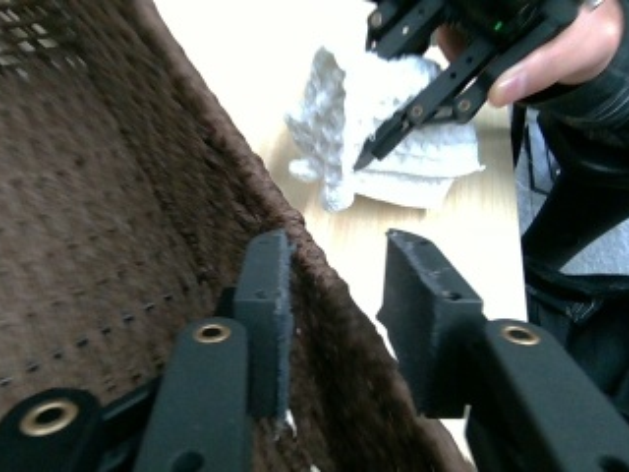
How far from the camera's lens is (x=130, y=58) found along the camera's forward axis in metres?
0.19

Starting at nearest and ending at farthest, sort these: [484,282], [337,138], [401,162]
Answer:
[337,138], [401,162], [484,282]

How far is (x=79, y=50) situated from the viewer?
0.835 ft

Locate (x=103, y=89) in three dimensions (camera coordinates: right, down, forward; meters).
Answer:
(-0.124, -0.086, 0.246)

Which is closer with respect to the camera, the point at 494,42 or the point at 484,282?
the point at 494,42

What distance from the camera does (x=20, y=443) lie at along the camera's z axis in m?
0.05

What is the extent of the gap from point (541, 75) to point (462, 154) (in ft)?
0.20

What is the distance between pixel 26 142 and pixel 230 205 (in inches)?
6.08

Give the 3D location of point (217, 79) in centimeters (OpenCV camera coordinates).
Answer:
(-7.6, -12.2, 32.9)

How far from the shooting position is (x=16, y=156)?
22.8 centimetres

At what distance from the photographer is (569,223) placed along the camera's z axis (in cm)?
43.0

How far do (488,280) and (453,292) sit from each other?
0.762 feet

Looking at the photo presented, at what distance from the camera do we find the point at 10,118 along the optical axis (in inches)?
9.27

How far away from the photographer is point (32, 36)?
0.25 m

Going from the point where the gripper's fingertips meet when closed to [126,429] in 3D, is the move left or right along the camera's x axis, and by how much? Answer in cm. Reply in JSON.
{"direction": "left", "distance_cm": 3.4}

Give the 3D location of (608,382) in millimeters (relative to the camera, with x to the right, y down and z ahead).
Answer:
(215, 108, 318)

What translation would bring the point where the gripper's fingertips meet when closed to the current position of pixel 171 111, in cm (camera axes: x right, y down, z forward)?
(-6.4, -5.8, 5.7)

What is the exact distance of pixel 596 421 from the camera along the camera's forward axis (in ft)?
0.17

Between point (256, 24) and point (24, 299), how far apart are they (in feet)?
0.97

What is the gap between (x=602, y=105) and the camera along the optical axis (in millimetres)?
271

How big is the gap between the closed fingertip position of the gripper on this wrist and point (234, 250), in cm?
7.3

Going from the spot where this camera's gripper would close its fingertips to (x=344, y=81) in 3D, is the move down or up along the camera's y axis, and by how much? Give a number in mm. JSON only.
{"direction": "up", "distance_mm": 81}

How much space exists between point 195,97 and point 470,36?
146mm

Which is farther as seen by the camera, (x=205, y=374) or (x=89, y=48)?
(x=89, y=48)

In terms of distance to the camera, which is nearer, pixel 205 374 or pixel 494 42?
pixel 205 374

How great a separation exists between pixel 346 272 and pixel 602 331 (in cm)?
24.1

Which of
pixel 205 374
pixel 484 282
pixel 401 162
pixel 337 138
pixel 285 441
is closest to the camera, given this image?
pixel 205 374
